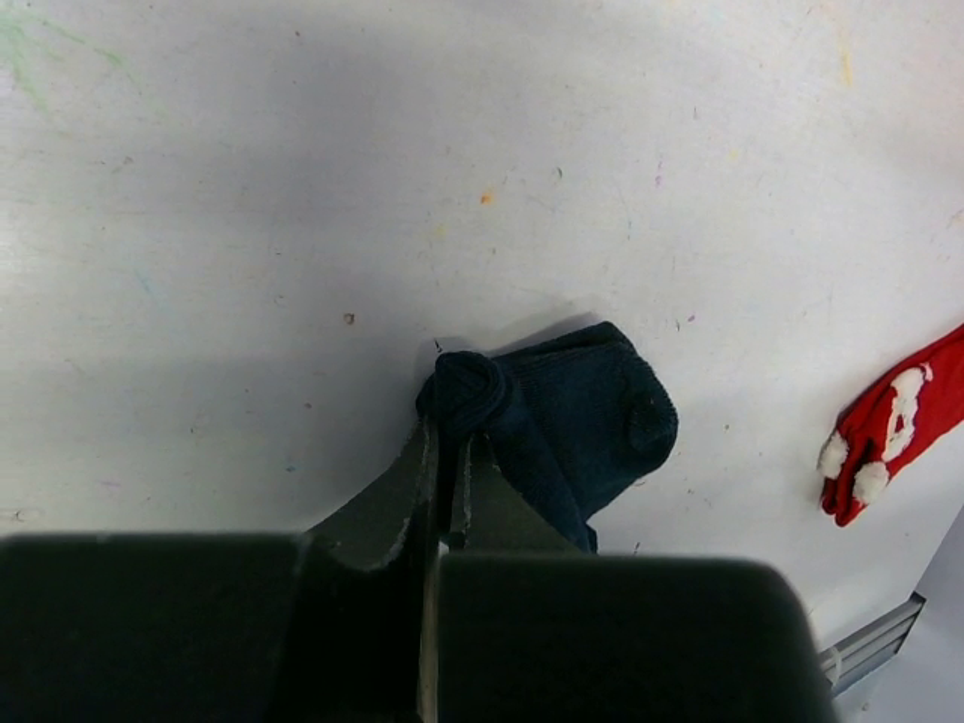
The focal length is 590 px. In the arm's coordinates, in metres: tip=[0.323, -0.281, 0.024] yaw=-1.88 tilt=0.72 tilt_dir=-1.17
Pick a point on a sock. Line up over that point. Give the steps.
Sock: at (912, 405)
Where the gripper would land: (430, 412)
Gap right in the image ≈ 0.285 m
Gap up in the image ≈ -0.073 m
Image right, in the arm's axes = (cos(yaw), sin(yaw)) = (cos(-1.88), sin(-1.88)) = (-0.304, -0.953)
Image up, in the arm's axes = (-sin(yaw), cos(yaw)) = (0.953, -0.304)
Move = gap right × image right + gap up × image up = 0.285 × (-0.304, -0.953) + (-0.073) × (0.953, -0.304) = (-0.156, -0.249) m
New position = tip + move = (0.323, -0.281) + (-0.156, -0.249) = (0.167, -0.530) m
Length of the move = √((-0.156)² + (-0.249)²) = 0.294 m
Already lined up (within 0.02 m)? 0.294 ≥ 0.02, so no
